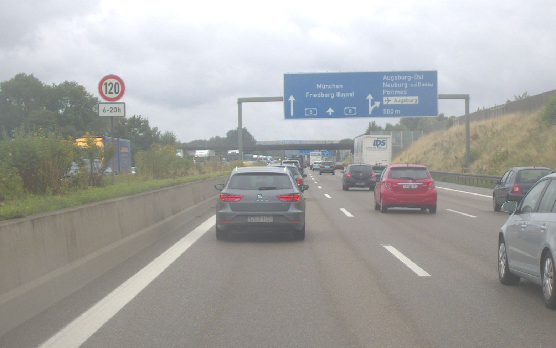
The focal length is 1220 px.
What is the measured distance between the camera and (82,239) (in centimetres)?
1452

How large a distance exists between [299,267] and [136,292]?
3.85m

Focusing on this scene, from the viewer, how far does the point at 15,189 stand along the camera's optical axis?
19.5 metres

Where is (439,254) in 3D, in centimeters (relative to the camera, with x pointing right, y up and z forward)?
(266, -132, 2008)

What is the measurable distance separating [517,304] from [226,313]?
3282 millimetres

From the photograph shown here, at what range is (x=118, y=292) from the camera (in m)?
14.1

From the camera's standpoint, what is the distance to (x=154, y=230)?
844 inches

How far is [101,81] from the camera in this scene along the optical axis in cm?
3369

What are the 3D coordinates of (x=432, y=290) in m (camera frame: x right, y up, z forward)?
(1.85, -1.38, 14.59)

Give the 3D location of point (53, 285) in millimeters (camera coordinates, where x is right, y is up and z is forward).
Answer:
(-2268, -1117, 12392)

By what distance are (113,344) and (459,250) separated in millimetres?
11947

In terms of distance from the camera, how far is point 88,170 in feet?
91.1

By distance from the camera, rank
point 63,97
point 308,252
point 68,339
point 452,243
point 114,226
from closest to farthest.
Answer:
point 68,339, point 114,226, point 308,252, point 452,243, point 63,97

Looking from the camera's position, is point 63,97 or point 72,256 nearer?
point 72,256

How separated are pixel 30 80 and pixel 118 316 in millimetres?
22140

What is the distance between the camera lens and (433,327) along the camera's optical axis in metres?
11.4

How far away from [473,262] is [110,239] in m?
5.57

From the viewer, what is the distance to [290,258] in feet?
62.0

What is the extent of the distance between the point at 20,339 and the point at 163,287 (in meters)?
4.52

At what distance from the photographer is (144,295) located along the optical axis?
13.9 meters

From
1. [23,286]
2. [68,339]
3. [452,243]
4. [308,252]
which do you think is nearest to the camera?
[68,339]

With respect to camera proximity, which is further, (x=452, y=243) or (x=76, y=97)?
(x=76, y=97)

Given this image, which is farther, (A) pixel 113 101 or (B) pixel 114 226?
(A) pixel 113 101
